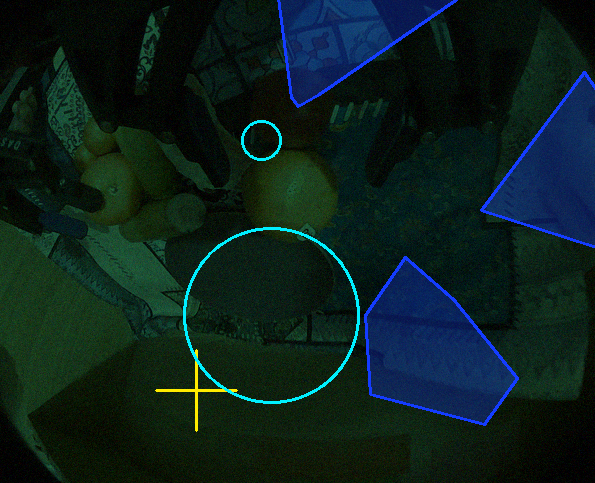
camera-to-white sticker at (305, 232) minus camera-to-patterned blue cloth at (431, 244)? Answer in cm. -7.0
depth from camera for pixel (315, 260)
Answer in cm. 22.9
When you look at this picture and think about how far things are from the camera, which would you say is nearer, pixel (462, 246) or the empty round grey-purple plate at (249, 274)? pixel (462, 246)
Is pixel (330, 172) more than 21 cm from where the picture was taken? No
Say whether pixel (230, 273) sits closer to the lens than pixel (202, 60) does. No
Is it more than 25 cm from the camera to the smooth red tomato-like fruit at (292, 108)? No
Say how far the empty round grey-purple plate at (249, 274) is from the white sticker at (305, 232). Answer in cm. 14.6
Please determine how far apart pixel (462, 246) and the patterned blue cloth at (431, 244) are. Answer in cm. 3.7
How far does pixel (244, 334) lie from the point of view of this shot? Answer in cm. 34.0
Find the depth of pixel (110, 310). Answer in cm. 33.2
